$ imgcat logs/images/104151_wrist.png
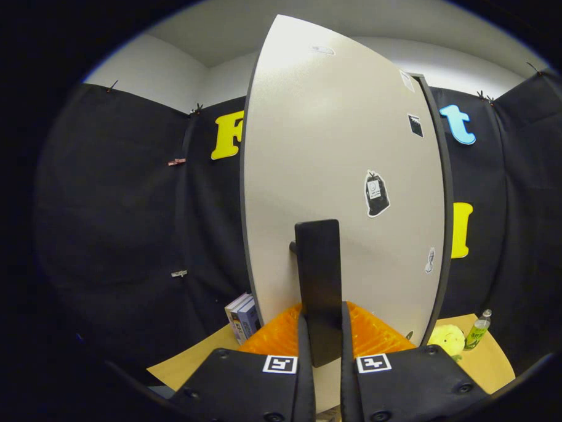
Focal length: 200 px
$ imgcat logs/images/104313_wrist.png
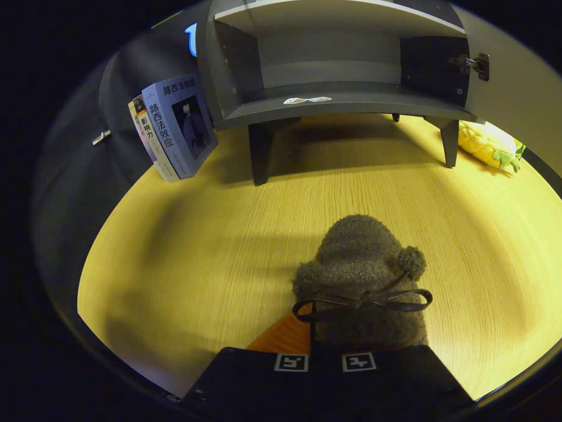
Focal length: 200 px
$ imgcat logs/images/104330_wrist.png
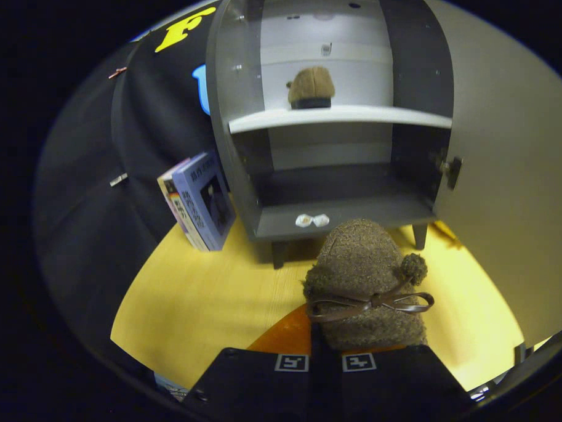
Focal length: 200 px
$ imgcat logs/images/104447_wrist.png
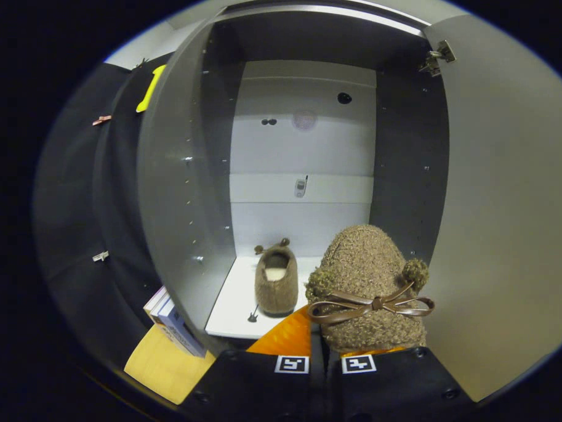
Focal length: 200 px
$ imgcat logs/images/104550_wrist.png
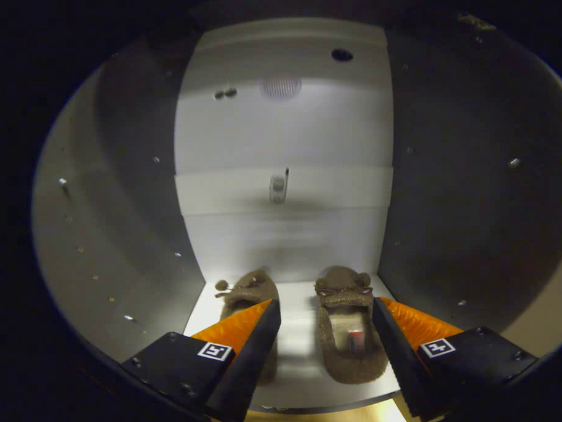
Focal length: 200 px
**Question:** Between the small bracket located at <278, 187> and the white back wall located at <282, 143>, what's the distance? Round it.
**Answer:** Approx. 8 cm

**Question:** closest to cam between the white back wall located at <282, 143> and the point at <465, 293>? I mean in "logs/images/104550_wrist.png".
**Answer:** The point at <465, 293>

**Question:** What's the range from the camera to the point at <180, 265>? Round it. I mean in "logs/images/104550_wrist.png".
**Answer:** Approx. 29 cm

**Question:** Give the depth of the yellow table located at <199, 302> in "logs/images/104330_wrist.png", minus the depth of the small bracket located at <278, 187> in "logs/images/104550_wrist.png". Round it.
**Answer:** 8 cm

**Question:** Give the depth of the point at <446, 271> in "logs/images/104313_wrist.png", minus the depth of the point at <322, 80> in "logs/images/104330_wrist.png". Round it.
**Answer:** -7 cm

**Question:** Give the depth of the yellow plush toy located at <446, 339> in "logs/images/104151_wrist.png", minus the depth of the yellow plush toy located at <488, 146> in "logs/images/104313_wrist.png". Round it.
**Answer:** 13 cm

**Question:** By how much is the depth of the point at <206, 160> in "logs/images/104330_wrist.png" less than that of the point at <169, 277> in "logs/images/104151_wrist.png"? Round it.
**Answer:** 42 cm

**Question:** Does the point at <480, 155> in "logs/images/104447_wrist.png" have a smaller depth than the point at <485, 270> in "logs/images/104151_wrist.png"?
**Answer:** Yep

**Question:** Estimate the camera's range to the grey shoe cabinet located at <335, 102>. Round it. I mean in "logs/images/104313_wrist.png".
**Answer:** Approx. 19 cm

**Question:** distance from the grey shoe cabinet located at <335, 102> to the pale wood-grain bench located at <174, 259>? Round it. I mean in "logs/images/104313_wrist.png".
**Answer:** Approx. 30 cm

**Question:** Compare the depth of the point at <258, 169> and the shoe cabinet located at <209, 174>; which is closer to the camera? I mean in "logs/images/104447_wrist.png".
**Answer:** The shoe cabinet located at <209, 174>

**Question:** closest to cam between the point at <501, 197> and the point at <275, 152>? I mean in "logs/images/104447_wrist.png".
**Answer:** The point at <501, 197>

